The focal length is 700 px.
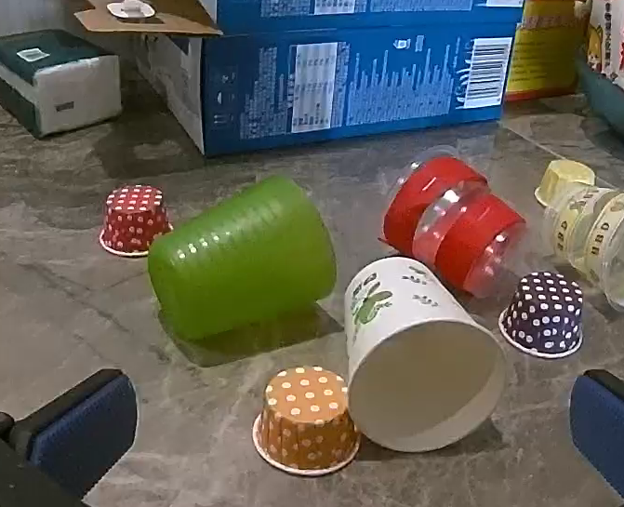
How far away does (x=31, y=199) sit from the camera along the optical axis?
1.570ft

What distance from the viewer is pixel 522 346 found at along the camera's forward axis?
1.200 feet

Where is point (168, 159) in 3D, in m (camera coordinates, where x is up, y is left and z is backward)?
(0.074, 0.115, -0.546)

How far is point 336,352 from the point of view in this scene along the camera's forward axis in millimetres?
362

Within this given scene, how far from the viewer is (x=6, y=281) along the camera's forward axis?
39.4 cm

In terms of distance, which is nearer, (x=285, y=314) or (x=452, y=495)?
(x=452, y=495)

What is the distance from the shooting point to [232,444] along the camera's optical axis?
303 mm

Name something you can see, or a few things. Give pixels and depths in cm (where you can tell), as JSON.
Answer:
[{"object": "grey marble table", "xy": [203, 488], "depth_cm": 28.0}, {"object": "red-banded clear cup", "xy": [449, 229]}, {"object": "green plastic cup", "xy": [245, 270], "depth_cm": 34.0}, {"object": "tissue pack", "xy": [54, 78], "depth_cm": 54.8}, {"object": "yellow-banded clear cup", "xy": [616, 236]}, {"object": "white paper cup", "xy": [417, 363], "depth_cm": 28.1}]

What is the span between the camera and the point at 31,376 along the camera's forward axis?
328 mm

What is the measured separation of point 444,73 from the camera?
60.1 cm

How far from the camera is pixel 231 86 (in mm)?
518

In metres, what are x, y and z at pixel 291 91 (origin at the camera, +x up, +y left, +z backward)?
(0.128, 0.017, -0.543)

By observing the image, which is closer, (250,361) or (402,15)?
(250,361)

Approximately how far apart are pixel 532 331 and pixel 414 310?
108 mm

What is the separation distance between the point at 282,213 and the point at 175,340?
0.09 m

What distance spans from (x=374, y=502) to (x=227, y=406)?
3.36 inches

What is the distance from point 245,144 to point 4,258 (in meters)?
0.22

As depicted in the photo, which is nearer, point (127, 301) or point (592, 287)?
point (127, 301)
